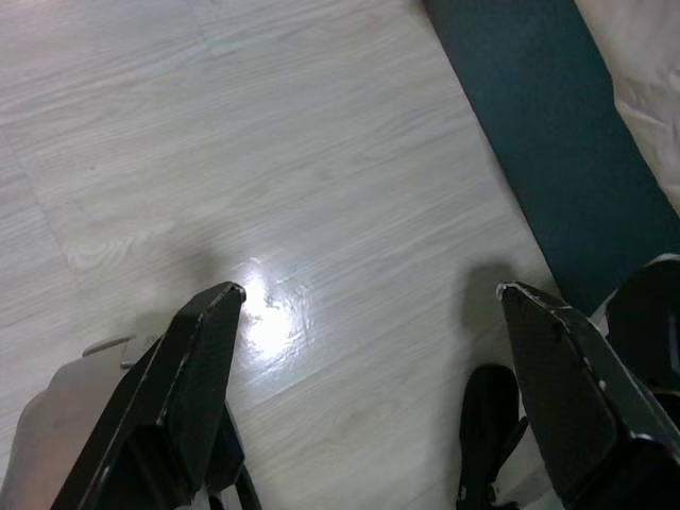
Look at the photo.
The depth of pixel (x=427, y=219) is 0.557m.
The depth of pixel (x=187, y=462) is 0.073m.
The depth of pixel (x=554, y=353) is 0.082m.
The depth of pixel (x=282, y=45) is 0.539m.
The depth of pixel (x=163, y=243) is 0.480m.
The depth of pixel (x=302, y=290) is 0.514m.
